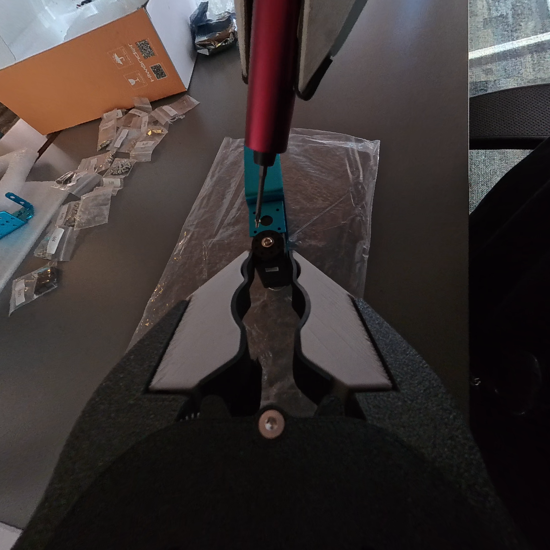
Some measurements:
Depth-wise, which is further back, the dark matte table near column 119, row 297 or the black servo near column 269, row 269?
Answer:
the dark matte table
which is nearer, the small screw near column 257, row 221 or the red screwdriver near column 269, row 89
Answer:
the red screwdriver
In this picture, how far from the camera is the spot at column 479, row 434?
Answer:
12.3cm
Need depth of the spot at column 33, row 284 from the camera.
Answer:
24.6cm
